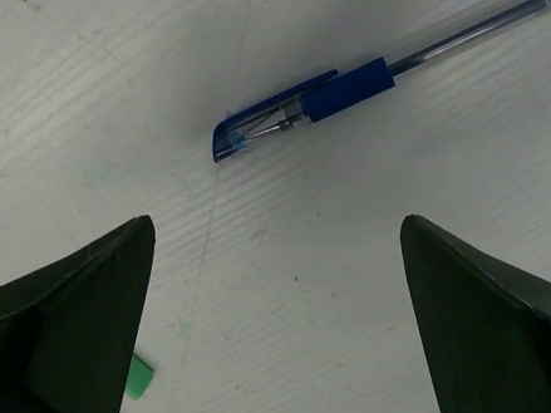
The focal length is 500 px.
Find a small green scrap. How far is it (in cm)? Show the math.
Position in the image: (139, 378)
Edges: (136, 399), (144, 360)
Size in pixels = √((144 - 136)² + (399 - 360)²) = 40 px
Actual size ≈ 1.6 cm
Depth = focal length × actual size / size in pixels = 500 × 1.6 / 40 = 20.0 cm
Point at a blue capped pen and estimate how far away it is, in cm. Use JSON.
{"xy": [434, 48], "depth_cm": 15.7}
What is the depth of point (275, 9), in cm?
15.7
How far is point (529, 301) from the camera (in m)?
0.083
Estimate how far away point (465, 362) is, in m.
0.098
